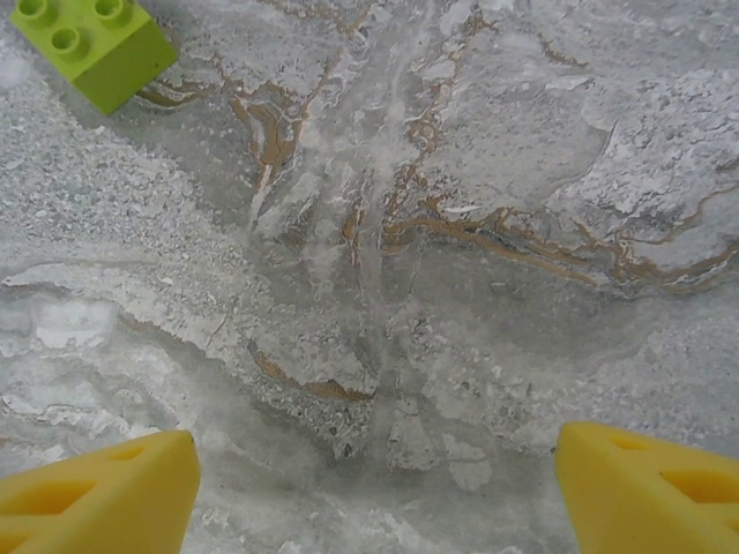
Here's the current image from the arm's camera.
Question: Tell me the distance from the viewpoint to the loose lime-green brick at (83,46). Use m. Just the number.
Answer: 0.131

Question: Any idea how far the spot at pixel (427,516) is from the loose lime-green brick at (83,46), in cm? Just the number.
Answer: 16.8

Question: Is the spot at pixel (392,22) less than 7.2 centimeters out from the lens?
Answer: No

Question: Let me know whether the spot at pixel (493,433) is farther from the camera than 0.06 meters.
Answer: Yes

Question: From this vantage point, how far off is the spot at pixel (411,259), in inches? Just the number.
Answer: 5.5

